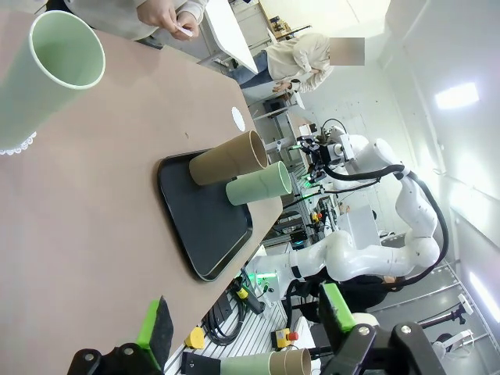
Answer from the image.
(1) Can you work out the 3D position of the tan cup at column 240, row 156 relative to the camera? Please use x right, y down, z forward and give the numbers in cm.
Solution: (-1.2, -7.1, 55.2)
